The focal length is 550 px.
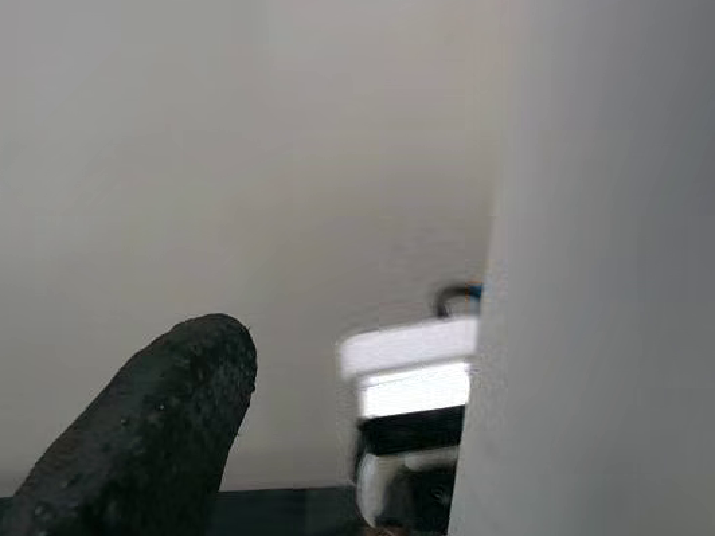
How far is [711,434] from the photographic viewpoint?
0.065 m

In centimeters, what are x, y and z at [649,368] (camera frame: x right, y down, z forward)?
(3.5, 1.2, 6.4)

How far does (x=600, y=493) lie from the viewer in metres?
0.078

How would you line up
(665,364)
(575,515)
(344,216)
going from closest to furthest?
(665,364) < (575,515) < (344,216)

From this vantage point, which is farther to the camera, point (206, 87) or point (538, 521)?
point (206, 87)

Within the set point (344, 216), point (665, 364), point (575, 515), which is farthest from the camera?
point (344, 216)

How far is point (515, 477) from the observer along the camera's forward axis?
0.089m

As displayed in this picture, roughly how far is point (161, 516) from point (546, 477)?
5.6cm

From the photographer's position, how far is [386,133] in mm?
317

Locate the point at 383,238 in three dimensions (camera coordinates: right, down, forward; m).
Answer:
(0.016, -0.018, 0.348)

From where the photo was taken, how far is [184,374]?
77mm

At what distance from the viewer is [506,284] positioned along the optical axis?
0.072 m

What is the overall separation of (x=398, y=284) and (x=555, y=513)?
0.280 metres

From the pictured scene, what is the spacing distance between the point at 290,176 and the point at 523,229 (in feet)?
0.883

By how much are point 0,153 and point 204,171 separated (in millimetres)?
100

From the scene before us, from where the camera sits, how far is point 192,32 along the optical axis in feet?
0.913

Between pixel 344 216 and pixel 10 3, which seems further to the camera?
pixel 344 216

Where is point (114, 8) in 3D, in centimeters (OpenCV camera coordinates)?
(-11.6, -12.4, 26.8)

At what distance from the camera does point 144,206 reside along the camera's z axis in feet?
1.038

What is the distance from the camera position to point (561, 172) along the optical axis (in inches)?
2.28

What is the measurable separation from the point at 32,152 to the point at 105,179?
36 millimetres

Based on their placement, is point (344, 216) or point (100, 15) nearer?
point (100, 15)

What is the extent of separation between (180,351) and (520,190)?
0.175 ft
